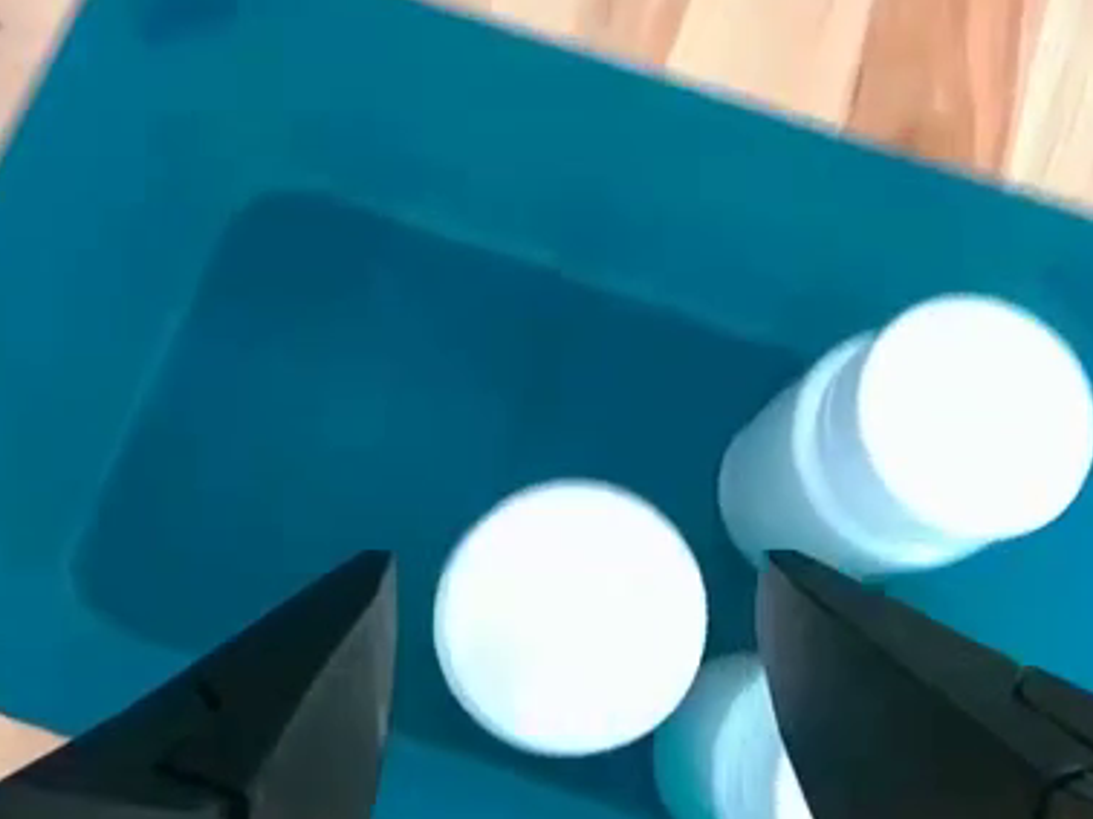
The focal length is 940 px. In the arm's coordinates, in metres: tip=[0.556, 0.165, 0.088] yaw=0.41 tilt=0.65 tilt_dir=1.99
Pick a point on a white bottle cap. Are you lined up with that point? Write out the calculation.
White bottle cap: pixel (573, 620)
Where the gripper would land, going straight down: (586, 617)
Gap right in the image ≈ -0.002 m
Gap up in the image ≈ 0.000 m
Image right, in the arm's axes = (cos(yaw), sin(yaw)) = (cos(0.41), sin(0.41)) = (0.917, 0.399)
Image up, in the arm's axes = (-sin(yaw), cos(yaw)) = (-0.399, 0.917)
Move = gap right × image right + gap up × image up = -0.002 × (0.917, 0.399) + 0.000 × (-0.399, 0.917) = (-0.002, -0.001) m
New position = tip + move = (0.556, 0.165) + (-0.002, -0.001) = (0.554, 0.164) m
Length of the move = √((-0.002)² + (-0.001)²) = 0.002 m
Lined up (within 0.02 m)? 0.002 < 0.02, so yes
